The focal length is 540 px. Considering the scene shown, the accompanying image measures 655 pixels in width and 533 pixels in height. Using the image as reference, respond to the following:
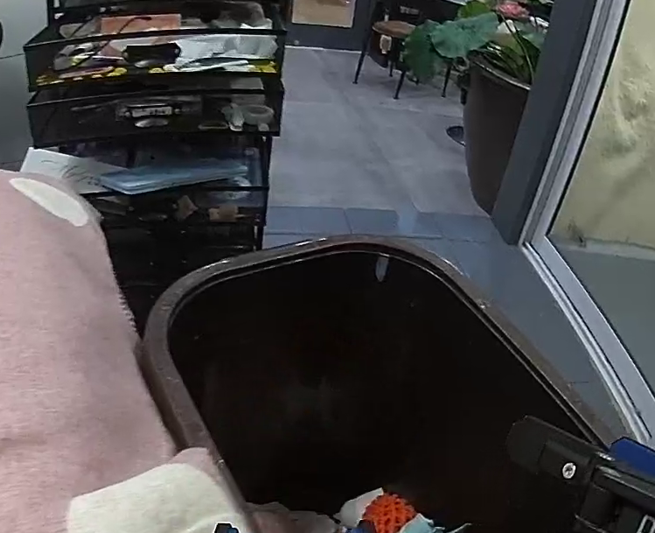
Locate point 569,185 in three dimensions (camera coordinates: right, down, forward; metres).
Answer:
(0.730, -0.279, 1.524)

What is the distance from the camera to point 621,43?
126.3cm

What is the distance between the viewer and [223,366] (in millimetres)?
361

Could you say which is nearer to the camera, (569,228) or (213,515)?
(213,515)

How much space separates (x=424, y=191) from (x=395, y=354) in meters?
1.885

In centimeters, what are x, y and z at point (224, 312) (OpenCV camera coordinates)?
(-6.6, 2.9, 34.0)

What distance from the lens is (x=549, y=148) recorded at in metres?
1.508

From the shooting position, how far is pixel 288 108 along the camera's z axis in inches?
112.46

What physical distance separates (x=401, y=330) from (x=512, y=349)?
0.098 m

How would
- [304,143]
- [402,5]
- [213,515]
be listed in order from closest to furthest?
[213,515], [304,143], [402,5]

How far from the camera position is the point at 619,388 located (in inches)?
48.11

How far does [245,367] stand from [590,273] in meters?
1.465

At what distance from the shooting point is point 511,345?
317 millimetres

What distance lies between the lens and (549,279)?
5.179 feet

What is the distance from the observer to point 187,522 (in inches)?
5.78

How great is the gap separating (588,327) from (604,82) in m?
0.710

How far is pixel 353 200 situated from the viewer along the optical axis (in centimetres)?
204.3

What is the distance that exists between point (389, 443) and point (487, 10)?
2.094 meters

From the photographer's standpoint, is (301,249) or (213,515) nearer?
(213,515)

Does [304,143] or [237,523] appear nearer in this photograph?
[237,523]

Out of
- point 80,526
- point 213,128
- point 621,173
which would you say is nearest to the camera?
point 80,526

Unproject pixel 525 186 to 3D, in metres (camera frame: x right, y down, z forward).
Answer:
(0.616, -0.275, 1.616)

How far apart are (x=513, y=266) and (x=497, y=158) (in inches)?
20.81
